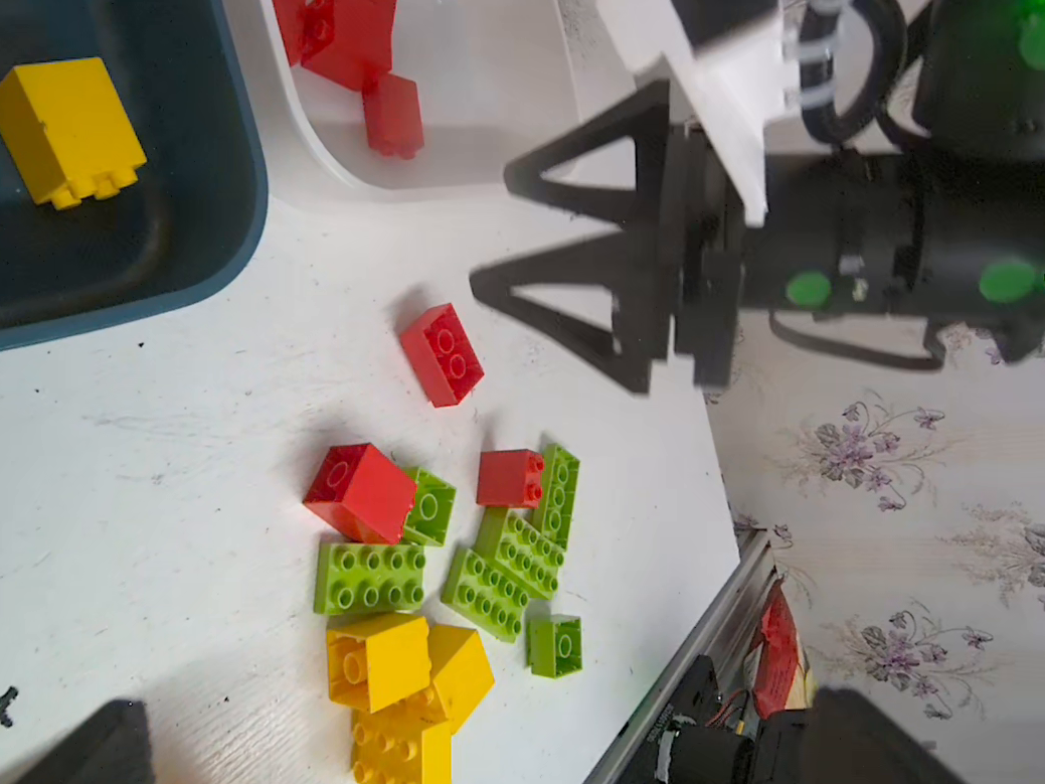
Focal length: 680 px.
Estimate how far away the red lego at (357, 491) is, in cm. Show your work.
True span ≈ 4.9 cm
Endpoints: (318, 471), (408, 517)
Apparent span = √((408 - 318)² + (517 - 471)²) = 101 px
Distance from the camera = focal length × true span / apparent span = 680 × 4.9 / 101 = 33.0 cm
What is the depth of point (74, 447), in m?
0.260
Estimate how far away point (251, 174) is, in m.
0.262
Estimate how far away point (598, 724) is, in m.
0.491
